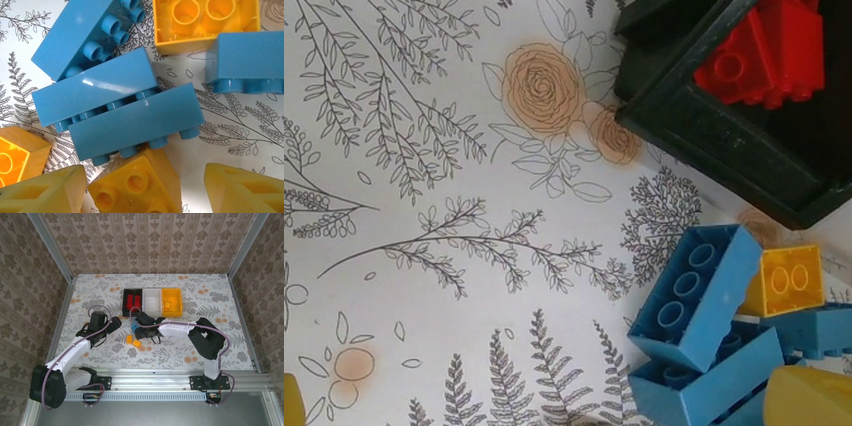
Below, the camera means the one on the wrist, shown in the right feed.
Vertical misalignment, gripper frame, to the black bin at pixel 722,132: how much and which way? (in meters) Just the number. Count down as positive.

-0.014

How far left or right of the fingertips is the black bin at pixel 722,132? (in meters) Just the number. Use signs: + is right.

0.079

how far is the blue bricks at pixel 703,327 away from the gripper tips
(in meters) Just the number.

0.127

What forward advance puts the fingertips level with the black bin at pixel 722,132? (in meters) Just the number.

0.125

